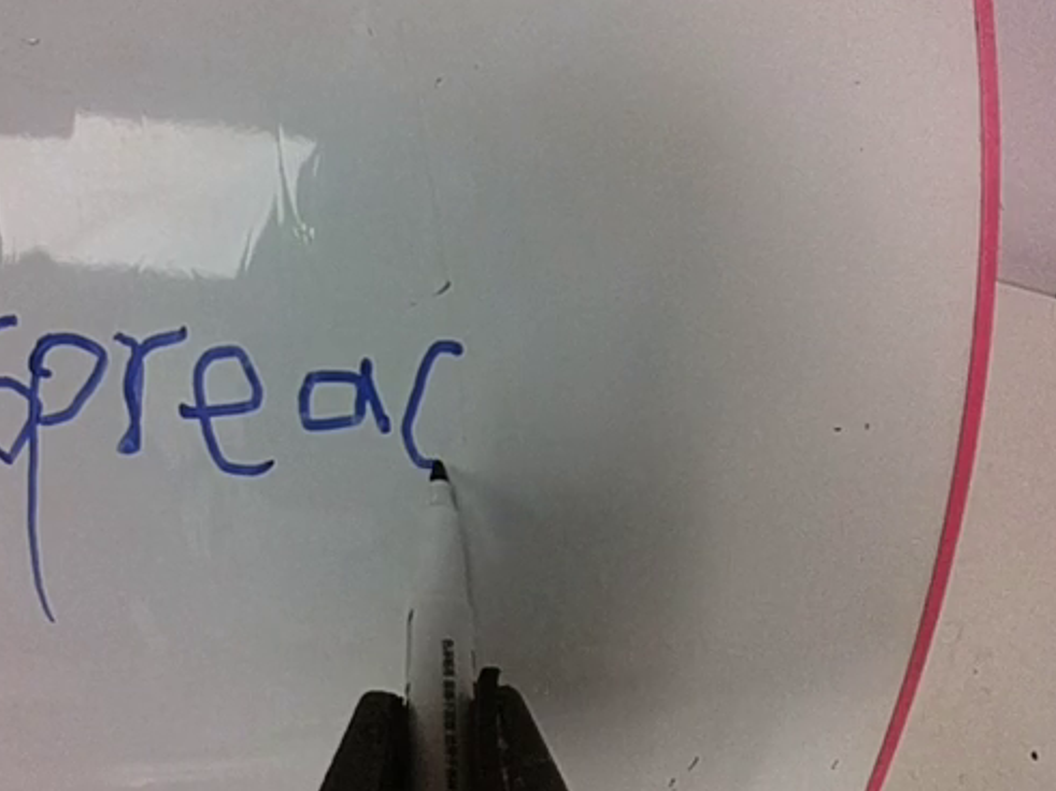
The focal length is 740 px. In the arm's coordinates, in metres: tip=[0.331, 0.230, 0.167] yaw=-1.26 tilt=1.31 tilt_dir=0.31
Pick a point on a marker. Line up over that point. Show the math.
Marker: at (439, 676)
Spot straight below the gripper: (451, 721)
Gap right in the picture ≈ -0.001 m
Gap up in the picture ≈ 0.003 m
Picture right, in the arm's axes = (cos(yaw), sin(yaw)) = (cos(-1.26), sin(-1.26)) = (0.306, -0.952)
Picture up, in the arm's axes = (-sin(yaw), cos(yaw)) = (0.952, 0.306)
Move = gap right × picture right + gap up × picture up = -0.001 × (0.306, -0.952) + 0.003 × (0.952, 0.306) = (0.003, 0.002) m
New position = tip + move = (0.331, 0.230) + (0.003, 0.002) = (0.334, 0.232) m
Length of the move = √(0.003² + 0.002²) = 0.004 m
Lined up before the move (within 0.02 m)? 0.004 < 0.02, so yes
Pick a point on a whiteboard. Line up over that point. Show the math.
Whiteboard: at (560, 175)
Spot straight below the gripper: (451, 721)
Gap right in the picture ≈ 0.022 m
Gap up in the picture ≈ 0.080 m
Picture right, in the arm's axes = (cos(yaw), sin(yaw)) = (cos(-1.26), sin(-1.26)) = (0.306, -0.952)
Picture up, in the arm's axes = (-sin(yaw), cos(yaw)) = (0.952, 0.306)
Move = gap right × picture right + gap up × picture up = 0.022 × (0.306, -0.952) + 0.080 × (0.952, 0.306) = (0.083, 0.004) m
New position = tip + move = (0.331, 0.230) + (0.083, 0.004) = (0.414, 0.234) m
Length of the move = √(0.083² + 0.004²) = 0.083 m
Lined up before the move (within 0.02 m)? 0.083 ≥ 0.02, so no
